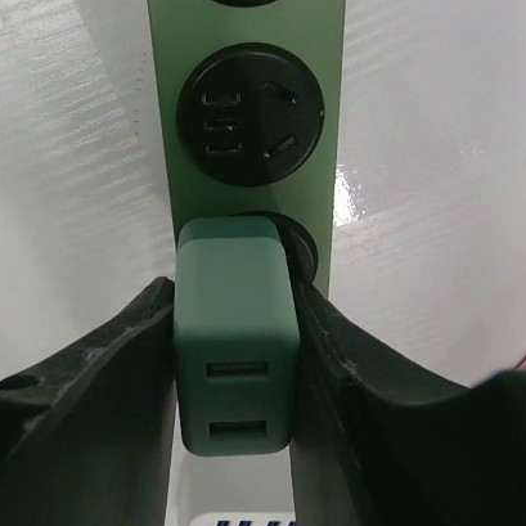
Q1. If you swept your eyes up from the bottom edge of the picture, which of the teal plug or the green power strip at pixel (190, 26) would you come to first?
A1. the teal plug

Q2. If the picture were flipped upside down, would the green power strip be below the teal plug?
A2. yes

